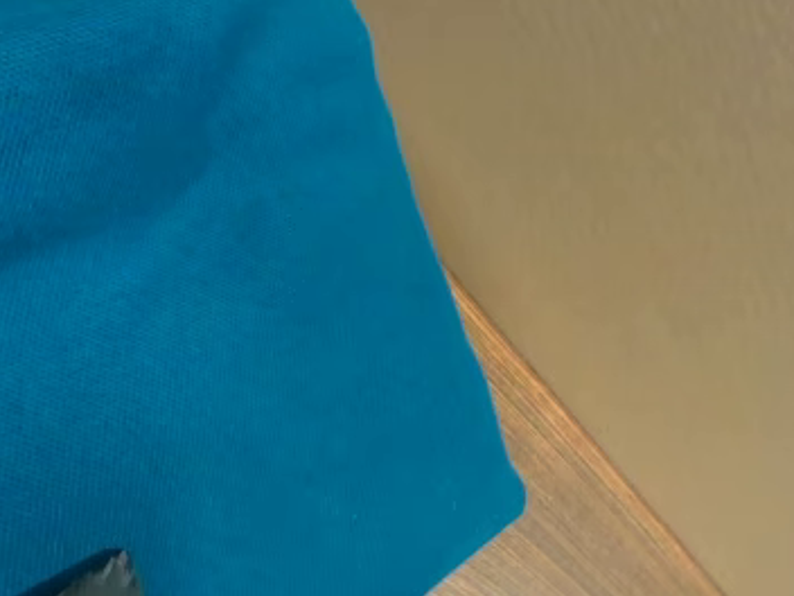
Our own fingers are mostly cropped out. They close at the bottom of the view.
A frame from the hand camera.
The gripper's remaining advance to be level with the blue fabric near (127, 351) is 7.1cm.
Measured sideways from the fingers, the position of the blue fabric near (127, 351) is 8.2cm left.
